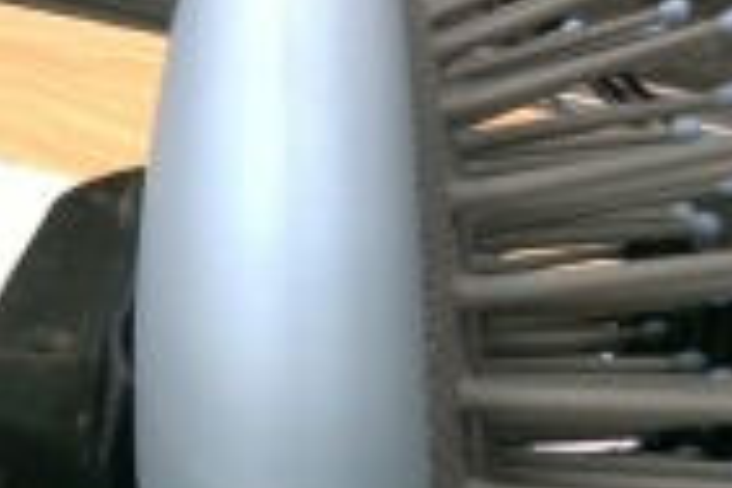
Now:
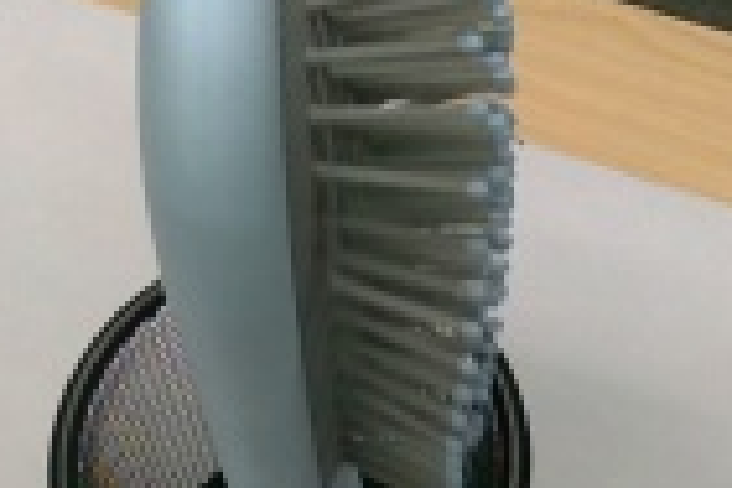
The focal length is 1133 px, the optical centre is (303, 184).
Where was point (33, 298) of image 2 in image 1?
out of view
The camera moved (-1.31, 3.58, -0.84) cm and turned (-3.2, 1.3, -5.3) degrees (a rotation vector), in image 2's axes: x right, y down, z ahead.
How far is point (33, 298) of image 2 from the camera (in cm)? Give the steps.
In image 1: out of view, so can't triangulate
Estimated depth ≈ 34.9 cm
